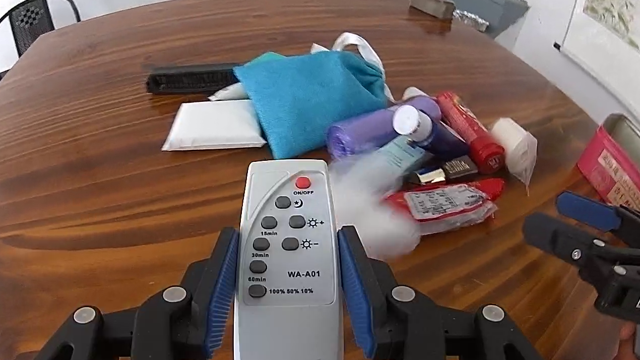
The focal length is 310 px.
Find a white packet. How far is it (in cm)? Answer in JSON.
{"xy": [202, 125], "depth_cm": 24.6}
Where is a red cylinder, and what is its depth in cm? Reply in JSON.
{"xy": [487, 154], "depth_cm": 21.9}
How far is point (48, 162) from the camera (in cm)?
23.1
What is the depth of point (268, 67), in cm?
25.8
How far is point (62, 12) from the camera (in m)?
1.312
